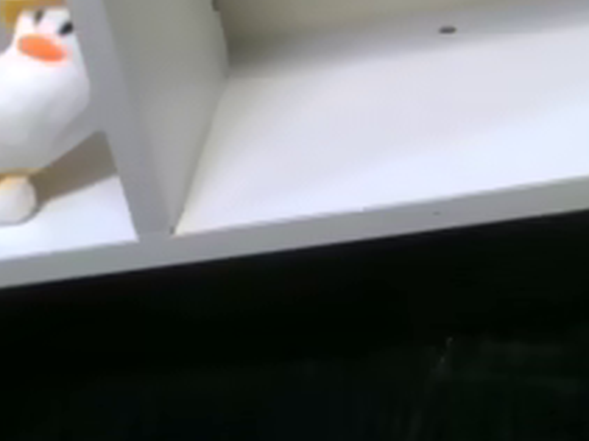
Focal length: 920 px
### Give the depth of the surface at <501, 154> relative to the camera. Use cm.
32.4

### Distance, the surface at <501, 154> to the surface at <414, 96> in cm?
7.0

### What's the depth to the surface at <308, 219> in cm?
31.2

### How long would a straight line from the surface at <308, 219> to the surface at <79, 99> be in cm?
9.6

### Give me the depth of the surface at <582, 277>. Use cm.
39.3

